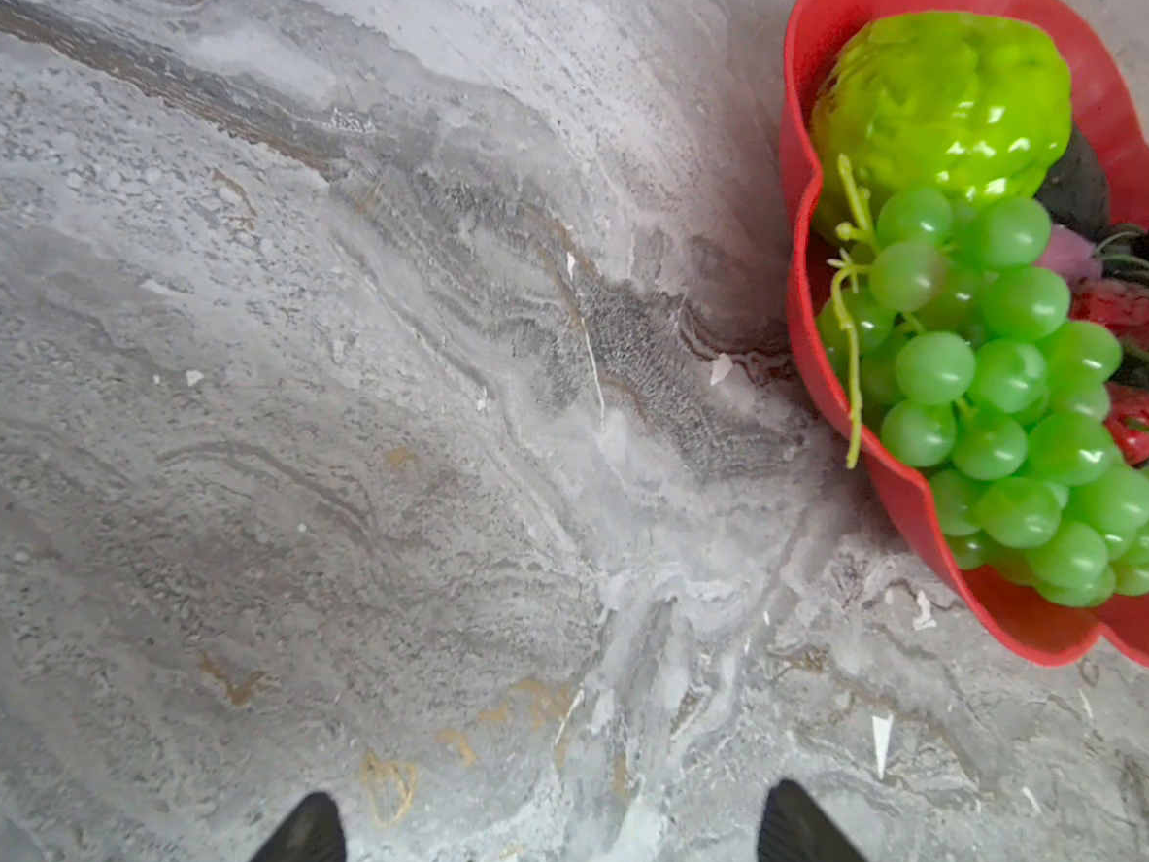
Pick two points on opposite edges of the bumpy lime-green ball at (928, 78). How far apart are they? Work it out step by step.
True span ≈ 5.6 cm
Opposite edges: (917, 13), (951, 199)
Span in pixels = √((951 - 917)² + (199 - 13)²) = 189 px
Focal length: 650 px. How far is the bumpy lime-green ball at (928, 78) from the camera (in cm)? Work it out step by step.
Distance = focal length × true span / span in pixels = 650 × 5.6 / 189 = 19.3 cm
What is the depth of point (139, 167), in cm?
15.9
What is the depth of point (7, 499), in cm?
13.7
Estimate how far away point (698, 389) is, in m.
0.22
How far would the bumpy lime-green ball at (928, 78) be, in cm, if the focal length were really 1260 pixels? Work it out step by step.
Distance = focal length × true span / span in pixels = 1260 × 5.6 / 189 = 37.3 cm
